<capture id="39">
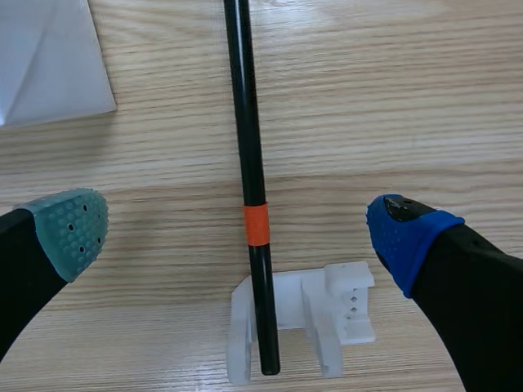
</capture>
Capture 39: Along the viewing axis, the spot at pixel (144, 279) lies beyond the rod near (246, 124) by 51 mm.
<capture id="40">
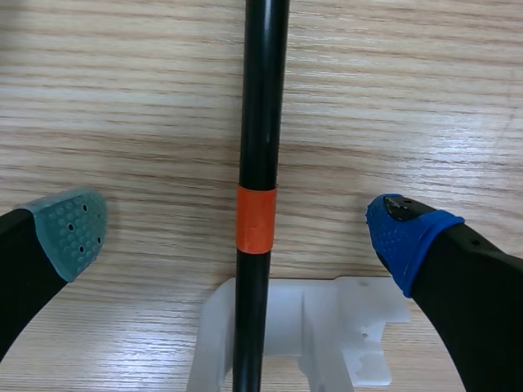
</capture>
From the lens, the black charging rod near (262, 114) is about 89 mm away.
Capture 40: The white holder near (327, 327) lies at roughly 126 mm from the camera.
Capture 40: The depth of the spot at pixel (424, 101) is 114 mm.
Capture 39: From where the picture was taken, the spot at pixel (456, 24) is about 162 mm away.
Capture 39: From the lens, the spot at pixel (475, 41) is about 165 mm away.
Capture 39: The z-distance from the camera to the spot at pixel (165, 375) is 231 mm.
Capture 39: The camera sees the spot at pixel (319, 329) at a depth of 164 mm.
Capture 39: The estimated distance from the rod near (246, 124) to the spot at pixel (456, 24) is 120 mm.
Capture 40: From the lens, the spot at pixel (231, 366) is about 127 mm away.
